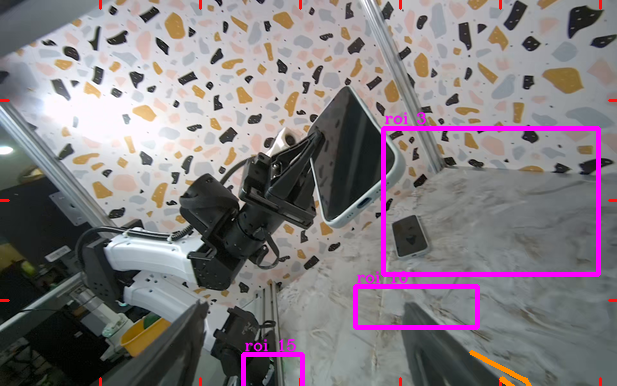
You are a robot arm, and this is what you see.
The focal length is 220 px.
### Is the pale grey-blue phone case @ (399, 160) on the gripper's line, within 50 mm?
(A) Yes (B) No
(B) No

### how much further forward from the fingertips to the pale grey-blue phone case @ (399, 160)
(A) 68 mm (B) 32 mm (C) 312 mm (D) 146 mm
(A) 68 mm

